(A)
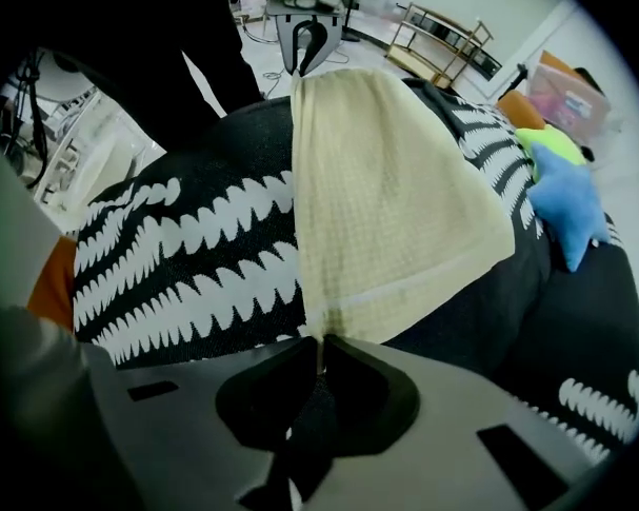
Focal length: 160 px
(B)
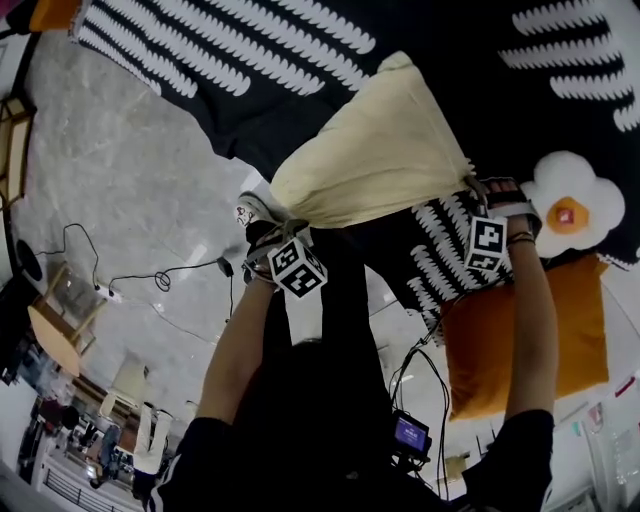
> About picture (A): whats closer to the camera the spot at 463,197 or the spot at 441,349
The spot at 441,349
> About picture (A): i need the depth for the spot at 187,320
Roughly 11.1 cm
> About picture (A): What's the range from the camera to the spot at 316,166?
Roughly 14.1 cm
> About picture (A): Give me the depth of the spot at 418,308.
Roughly 13.3 cm
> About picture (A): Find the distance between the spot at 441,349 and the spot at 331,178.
Roughly 20.3 cm
